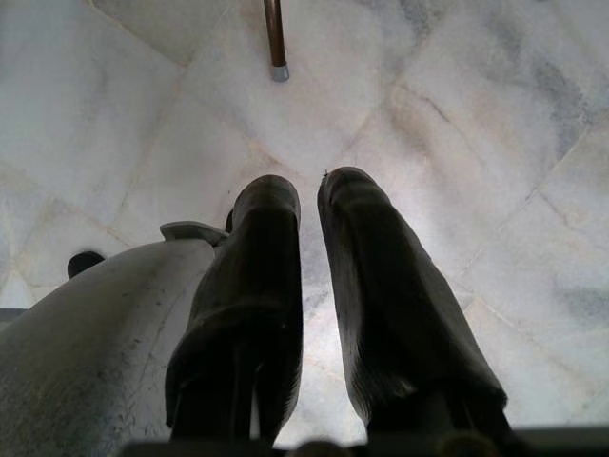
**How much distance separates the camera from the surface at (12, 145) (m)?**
About 0.583 m from the camera.

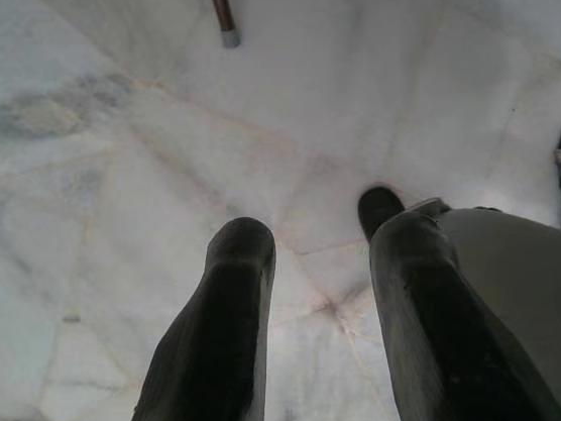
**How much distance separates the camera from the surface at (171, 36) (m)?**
About 0.582 m from the camera.

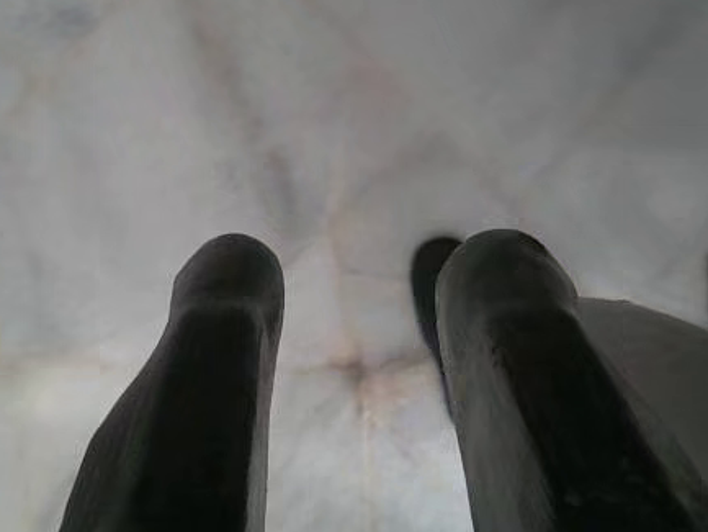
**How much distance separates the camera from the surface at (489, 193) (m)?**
About 0.593 m from the camera.

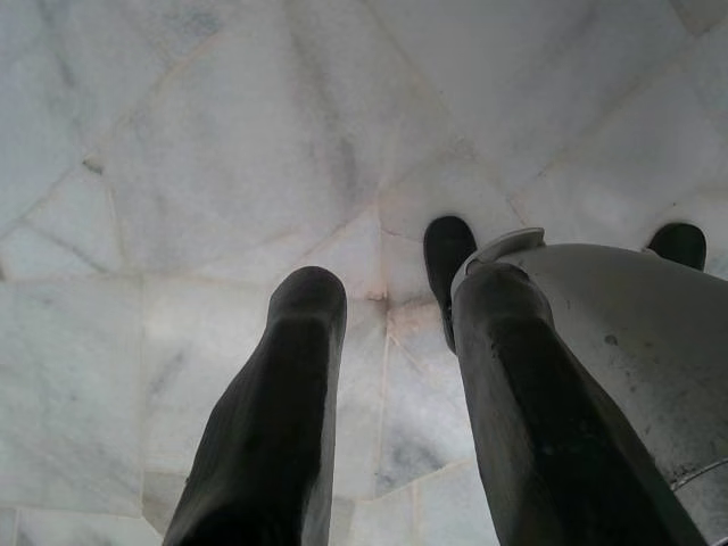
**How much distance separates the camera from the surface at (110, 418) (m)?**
About 0.664 m from the camera.

